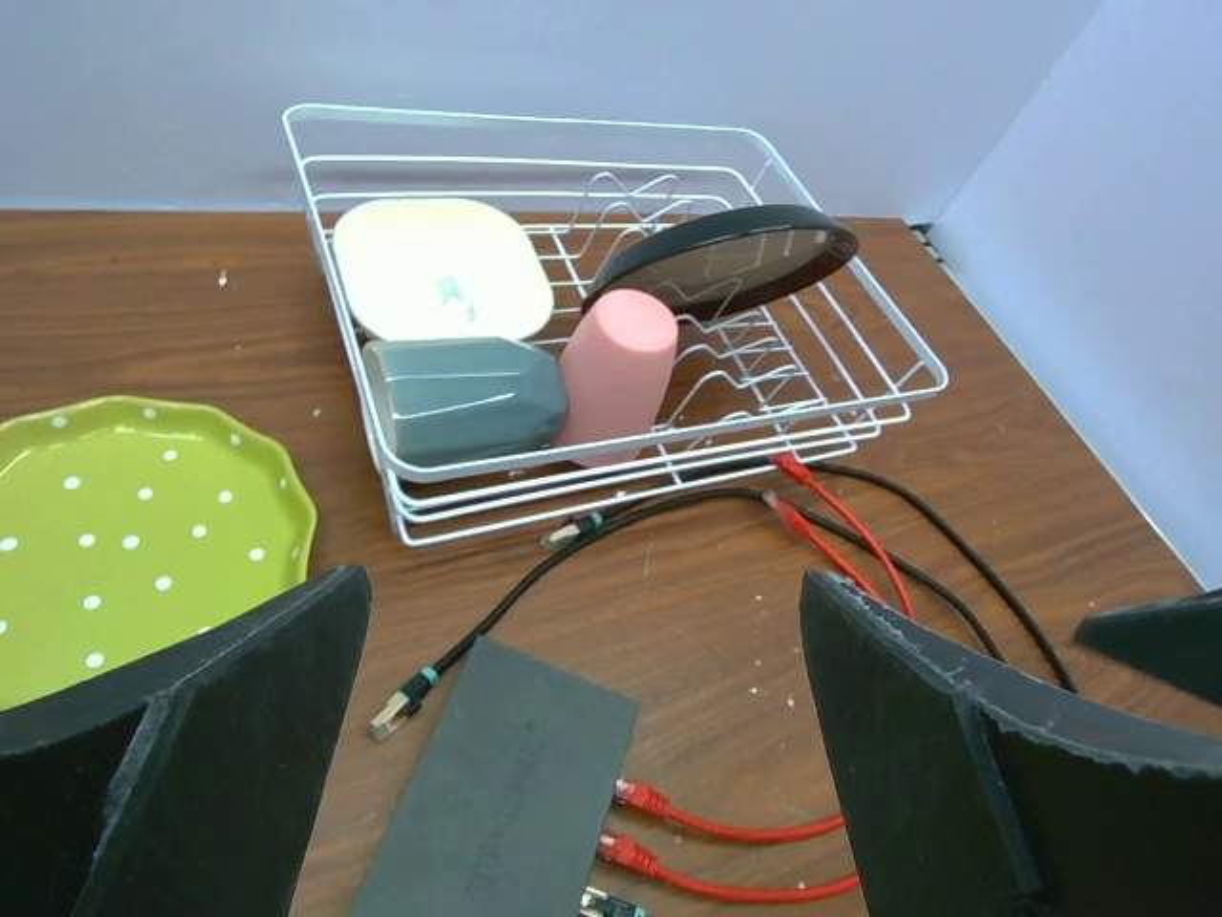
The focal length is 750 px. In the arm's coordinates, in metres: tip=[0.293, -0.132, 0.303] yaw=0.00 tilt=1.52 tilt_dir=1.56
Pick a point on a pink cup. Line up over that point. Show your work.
Pink cup: at (617, 362)
Going straight down, the gripper lands at: (441, 856)
Offset right in the picture ≈ 0.057 m
Offset up in the picture ≈ 0.251 m
Picture right, in the arm's axes = (cos(yaw), sin(yaw)) = (cos(0.00), sin(0.00)) = (1.000, 0.000)
Picture up, in the arm's axes = (-sin(yaw), cos(yaw)) = (0.000, 1.000)
Move = offset right * picture right + offset up * picture up = 0.057 * (1.000, 0.000) + 0.251 * (0.000, 1.000) = (0.057, 0.251) m
Goal = tip + move = (0.293, -0.132) + (0.057, 0.251) = (0.350, 0.119) m
Distance to move = sqrt(0.057^2 + 0.251^2) = 0.257 m
Lined up before the move (within 0.02 m)? 0.257 >= 0.02, so no
